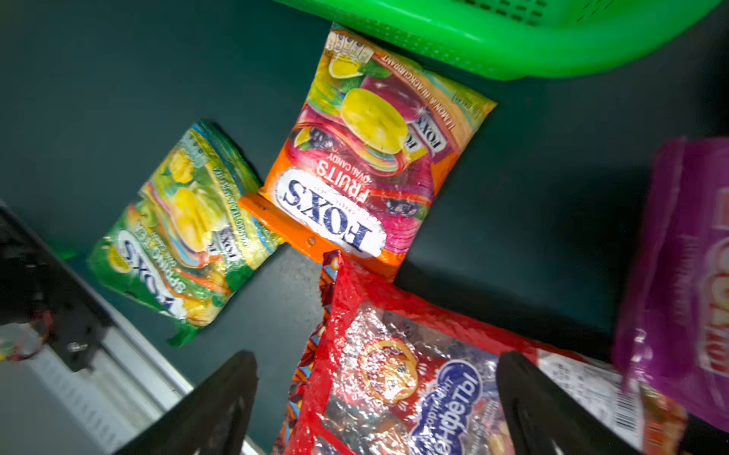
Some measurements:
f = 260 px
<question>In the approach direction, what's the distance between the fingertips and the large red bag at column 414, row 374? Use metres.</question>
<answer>Roughly 0.043 metres</answer>
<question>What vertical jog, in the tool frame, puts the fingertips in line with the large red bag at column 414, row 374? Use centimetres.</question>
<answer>6.3 centimetres down</answer>
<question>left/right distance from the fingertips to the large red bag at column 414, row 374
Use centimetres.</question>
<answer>3.0 centimetres to the right</answer>
